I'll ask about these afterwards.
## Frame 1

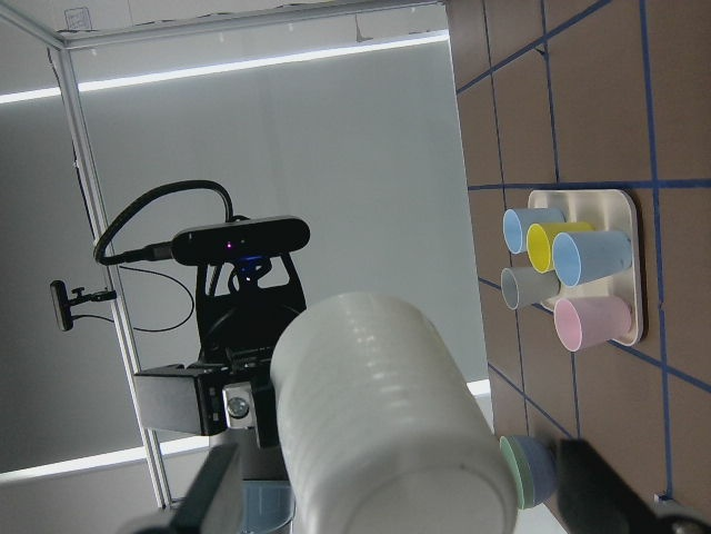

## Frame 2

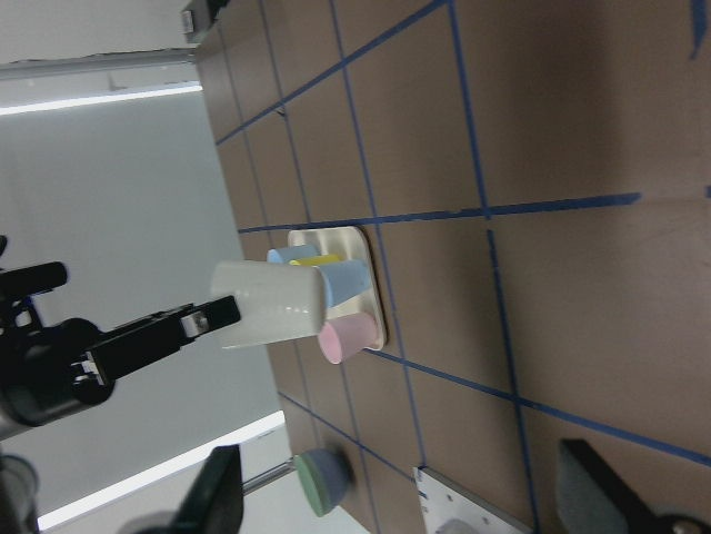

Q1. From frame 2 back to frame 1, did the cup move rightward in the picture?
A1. yes

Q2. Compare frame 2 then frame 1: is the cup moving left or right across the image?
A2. right

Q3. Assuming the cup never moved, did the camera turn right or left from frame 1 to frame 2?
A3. right

